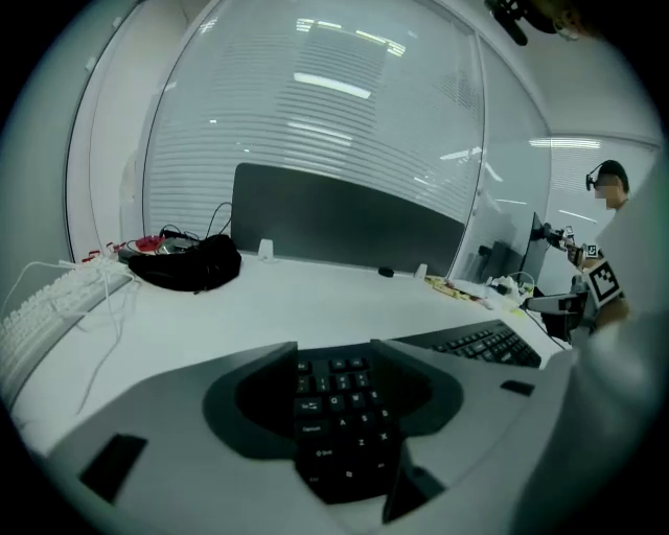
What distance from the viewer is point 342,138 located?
1.206 feet

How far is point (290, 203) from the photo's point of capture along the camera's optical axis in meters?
0.381

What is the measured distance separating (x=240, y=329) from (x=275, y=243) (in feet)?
0.907

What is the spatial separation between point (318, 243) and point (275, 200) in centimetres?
16.5

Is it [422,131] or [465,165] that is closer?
[422,131]

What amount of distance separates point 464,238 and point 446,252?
140mm

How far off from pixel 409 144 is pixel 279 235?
1.619 feet

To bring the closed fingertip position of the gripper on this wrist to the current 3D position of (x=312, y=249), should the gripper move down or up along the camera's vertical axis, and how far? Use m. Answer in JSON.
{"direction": "up", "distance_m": 0.106}

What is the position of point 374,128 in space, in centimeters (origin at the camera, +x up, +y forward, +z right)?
(41.3, 36.8, 11.5)

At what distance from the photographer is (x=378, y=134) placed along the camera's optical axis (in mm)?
377

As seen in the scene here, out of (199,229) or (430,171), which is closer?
(199,229)

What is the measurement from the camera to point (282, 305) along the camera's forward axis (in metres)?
0.256

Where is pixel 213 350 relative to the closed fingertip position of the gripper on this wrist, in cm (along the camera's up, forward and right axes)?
(-4.4, 3.5, -15.0)

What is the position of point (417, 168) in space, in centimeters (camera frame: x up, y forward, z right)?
(32.7, 43.5, 26.9)

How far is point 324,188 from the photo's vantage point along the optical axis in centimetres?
38.2

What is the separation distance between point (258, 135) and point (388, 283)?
1.806 feet

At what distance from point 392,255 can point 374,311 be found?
263 millimetres

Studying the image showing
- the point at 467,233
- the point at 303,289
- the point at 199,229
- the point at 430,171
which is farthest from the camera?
the point at 467,233

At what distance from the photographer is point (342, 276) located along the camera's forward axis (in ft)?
1.370

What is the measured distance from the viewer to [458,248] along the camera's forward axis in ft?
1.789

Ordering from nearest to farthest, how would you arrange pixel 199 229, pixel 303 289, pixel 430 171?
pixel 303 289 → pixel 199 229 → pixel 430 171

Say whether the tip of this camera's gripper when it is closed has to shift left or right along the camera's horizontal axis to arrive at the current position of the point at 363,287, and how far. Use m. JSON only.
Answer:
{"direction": "right", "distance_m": 0.060}

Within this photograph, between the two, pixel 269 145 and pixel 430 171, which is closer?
pixel 269 145

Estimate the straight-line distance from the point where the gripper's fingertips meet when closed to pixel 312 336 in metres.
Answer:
0.115

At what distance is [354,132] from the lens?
366mm

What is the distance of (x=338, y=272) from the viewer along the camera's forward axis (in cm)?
44.0

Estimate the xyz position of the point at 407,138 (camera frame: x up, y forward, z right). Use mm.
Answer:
(412, 392, 227)
